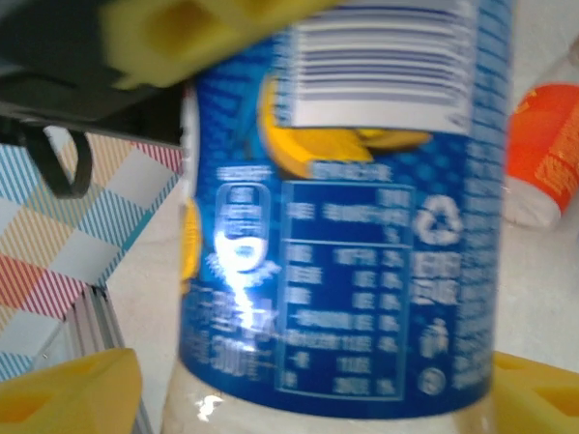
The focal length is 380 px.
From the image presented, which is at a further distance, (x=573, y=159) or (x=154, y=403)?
(x=154, y=403)

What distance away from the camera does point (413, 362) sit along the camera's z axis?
0.052 m

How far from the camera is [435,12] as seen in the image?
0.165ft

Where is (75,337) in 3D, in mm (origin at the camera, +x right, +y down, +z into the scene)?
(-357, 202, 623)

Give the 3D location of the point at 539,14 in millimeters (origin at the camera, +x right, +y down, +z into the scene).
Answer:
(228, -184, 348)

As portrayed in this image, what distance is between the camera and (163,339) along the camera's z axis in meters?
0.474

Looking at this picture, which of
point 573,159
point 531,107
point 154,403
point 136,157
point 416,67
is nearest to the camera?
point 416,67

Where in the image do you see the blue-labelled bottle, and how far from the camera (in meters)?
(348,233), 0.051 meters

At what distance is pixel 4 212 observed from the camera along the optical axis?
57.3 centimetres

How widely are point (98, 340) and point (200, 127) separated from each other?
61.9cm

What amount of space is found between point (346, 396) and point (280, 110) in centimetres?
4.0

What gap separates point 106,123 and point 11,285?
2.302 ft

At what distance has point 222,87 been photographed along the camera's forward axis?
0.187ft

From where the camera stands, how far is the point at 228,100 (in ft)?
0.185

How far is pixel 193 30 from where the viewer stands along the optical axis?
0.048 meters

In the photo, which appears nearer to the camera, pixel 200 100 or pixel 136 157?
pixel 200 100

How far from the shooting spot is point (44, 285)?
0.651 metres

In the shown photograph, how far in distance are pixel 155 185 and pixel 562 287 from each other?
62.2 cm
